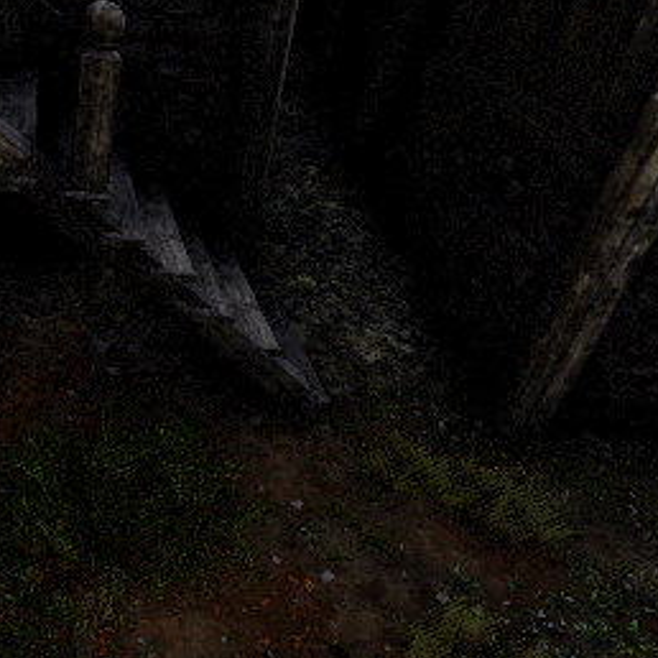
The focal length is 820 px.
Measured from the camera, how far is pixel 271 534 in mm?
6435

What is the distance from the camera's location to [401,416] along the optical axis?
8197 mm

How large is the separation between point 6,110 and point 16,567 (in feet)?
12.7

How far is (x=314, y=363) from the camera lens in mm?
8457

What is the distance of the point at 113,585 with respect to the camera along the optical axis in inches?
214

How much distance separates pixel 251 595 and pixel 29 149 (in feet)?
12.2

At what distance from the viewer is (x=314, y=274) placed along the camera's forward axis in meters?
9.81

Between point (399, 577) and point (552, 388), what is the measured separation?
2632mm

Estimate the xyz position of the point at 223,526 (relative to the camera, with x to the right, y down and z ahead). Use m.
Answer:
(-0.82, 1.50, 6.01)

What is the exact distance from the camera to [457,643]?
594 centimetres

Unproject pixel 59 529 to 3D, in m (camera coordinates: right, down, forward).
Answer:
(-1.92, 1.43, 5.45)

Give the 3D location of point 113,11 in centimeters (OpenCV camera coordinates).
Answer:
(-154, -219, 569)

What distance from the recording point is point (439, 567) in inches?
264

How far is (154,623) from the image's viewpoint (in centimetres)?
530

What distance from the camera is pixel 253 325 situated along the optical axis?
762 centimetres
